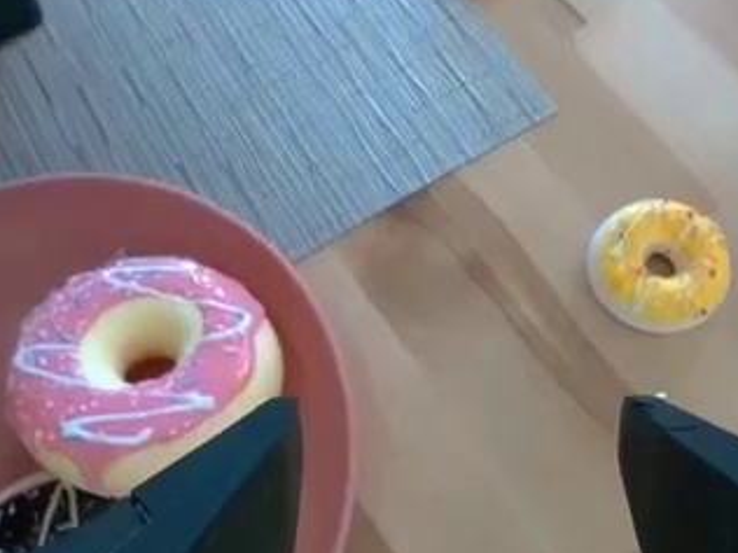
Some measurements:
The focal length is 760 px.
I'm curious how wide the yellow donut at [655, 232] is.
Answer: 4.8 centimetres
